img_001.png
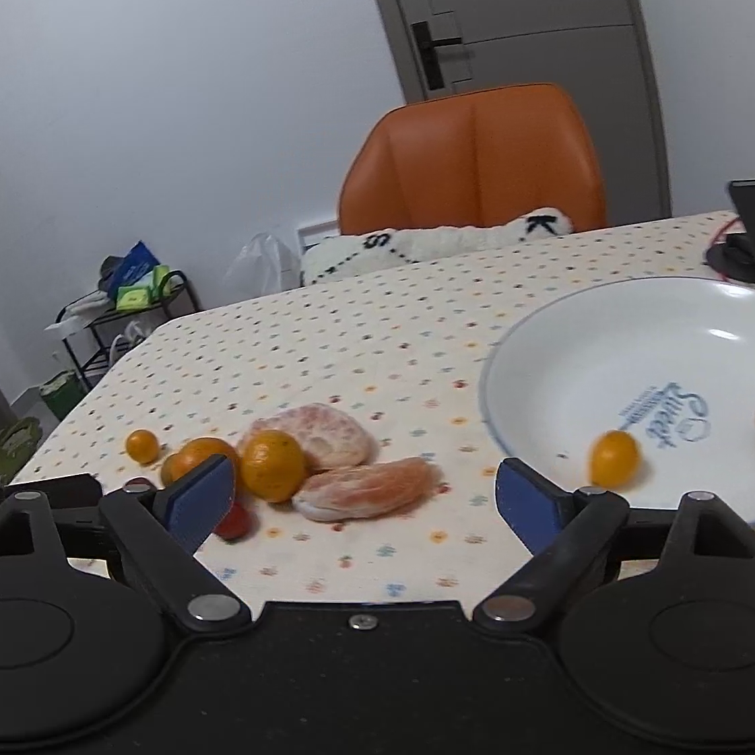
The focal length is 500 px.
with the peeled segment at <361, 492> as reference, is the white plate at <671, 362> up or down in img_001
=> up
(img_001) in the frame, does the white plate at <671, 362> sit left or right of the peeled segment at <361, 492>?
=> right
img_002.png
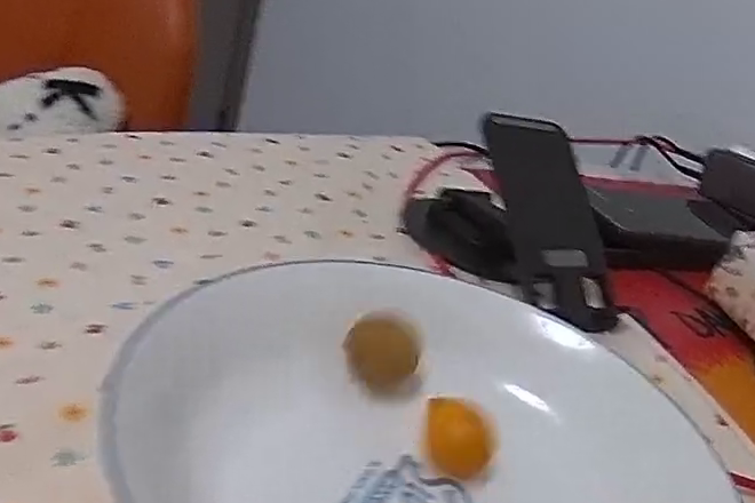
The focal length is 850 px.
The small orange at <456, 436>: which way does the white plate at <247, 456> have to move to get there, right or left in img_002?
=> right
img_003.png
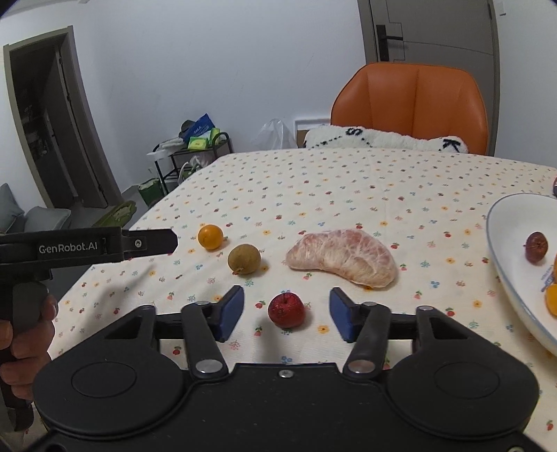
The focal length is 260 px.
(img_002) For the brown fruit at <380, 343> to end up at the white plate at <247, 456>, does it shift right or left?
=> left
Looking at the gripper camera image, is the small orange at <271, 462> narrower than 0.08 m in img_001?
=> Yes.
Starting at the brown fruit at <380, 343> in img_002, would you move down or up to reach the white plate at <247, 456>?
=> down
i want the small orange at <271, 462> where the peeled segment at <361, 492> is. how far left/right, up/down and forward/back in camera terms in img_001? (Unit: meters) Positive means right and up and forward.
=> +0.048, -0.010, -0.022
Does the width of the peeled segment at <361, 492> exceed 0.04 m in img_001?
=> No.
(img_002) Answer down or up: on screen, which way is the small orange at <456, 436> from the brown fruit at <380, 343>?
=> down
